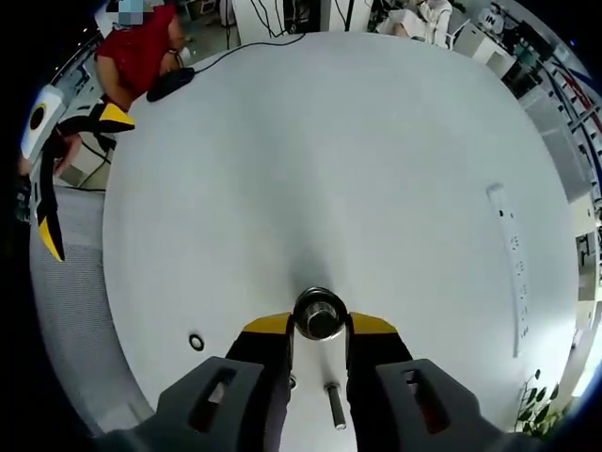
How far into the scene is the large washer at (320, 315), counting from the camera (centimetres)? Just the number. 11.2
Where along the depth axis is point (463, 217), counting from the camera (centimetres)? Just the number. 18.8
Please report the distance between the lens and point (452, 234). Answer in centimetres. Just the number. 18.3
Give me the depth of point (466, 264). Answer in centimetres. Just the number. 17.6
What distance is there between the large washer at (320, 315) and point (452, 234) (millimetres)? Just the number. 176
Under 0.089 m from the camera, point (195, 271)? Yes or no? no
